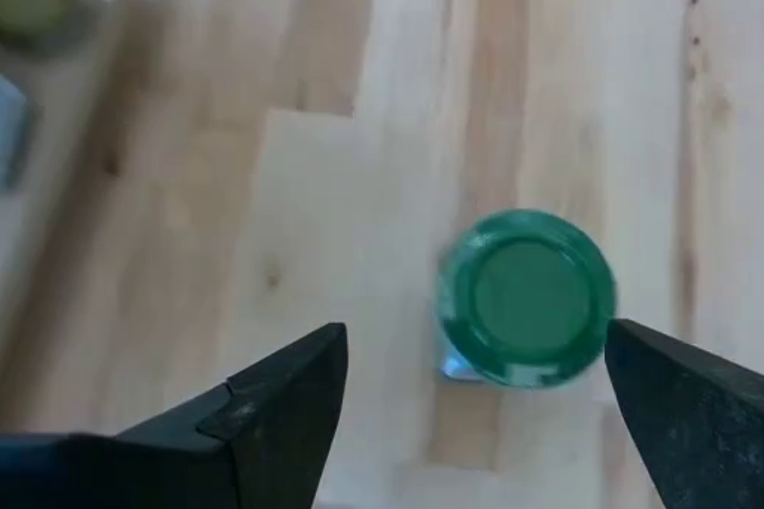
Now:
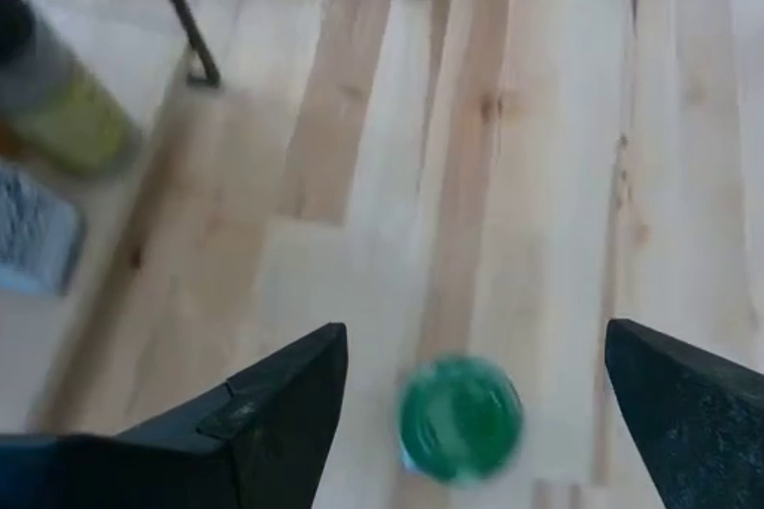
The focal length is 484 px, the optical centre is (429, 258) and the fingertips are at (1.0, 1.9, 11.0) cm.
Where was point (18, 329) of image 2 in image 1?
out of view
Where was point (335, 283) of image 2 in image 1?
[347, 183]
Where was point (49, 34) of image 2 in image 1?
out of view
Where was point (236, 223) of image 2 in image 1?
[227, 120]
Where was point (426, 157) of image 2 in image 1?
[450, 31]
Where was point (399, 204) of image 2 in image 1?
[420, 89]
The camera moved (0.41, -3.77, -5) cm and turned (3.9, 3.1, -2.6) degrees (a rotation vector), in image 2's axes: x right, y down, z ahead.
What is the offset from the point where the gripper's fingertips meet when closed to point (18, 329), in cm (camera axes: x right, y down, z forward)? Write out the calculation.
Same point in image 1: out of view, so can't triangulate
Depth ~ 22.1 cm
Right of the camera ~ -19.1 cm
Down from the camera ~ 3.3 cm
Offset = (right, down, depth) - fingertips = (-19.1, 3.3, 22.1) - (1.0, 1.9, 11.0) = (-20.1, 1.4, 11.1) cm
Between the fingers? no
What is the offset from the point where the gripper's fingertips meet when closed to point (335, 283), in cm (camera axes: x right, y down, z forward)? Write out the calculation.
Same point in image 1: (347, 183)
Lens distortion: small
Without the rotation = (347, 183) rotated by (-3.9, -3.1, 2.6) degrees = (323, 212)
Parallax in y = 212 - 283 = -71 px
Pixels from centre = 212 - 258 = -46 px
Depth = (focal length * move down - pixels from centre * move ahead) / parallax = (484 * (-3.77) - (-46) * (-5)) / (-71) = (-1824.68 - 230) / (-71) = -2054.68 / (-71) = 28.9 cm
Right of the camera = (x - centre x) * depth / focal length = (335 - 429) * 28.9 / 484 = -5.6 cm
Down from the camera = (y - centre y) * depth / focal length = (283 - 258) * 28.9 / 484 = 1.5 cm
Offset = (right, down, depth) - fingertips = (-5.6, 1.5, 28.9) - (1.0, 1.9, 11.0) = (-6.6, -0.4, 17.9) cm
Between the fingers? no
